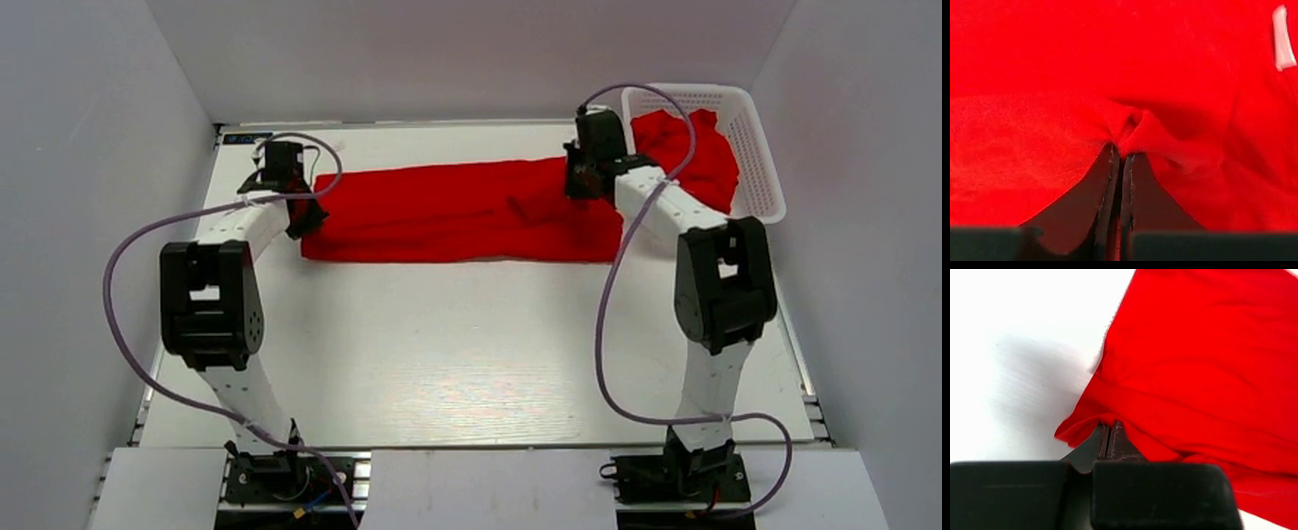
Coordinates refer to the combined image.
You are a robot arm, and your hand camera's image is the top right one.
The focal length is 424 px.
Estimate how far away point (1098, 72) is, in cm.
21.3
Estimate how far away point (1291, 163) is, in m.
0.21
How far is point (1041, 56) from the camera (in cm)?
21.6
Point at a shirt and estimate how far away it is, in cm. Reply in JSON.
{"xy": [1014, 4], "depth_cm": 21.4}
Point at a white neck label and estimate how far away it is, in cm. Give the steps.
Position in the image: (1283, 39)
Edges: (1275, 10), (1286, 67)
Size in the image = √((1286 - 1275)² + (67 - 10)²) = 58 px
True size ≈ 2.8 cm
Distance from the camera = focal length × true size / size in the image = 424 × 2.8 / 58 = 20.5 cm
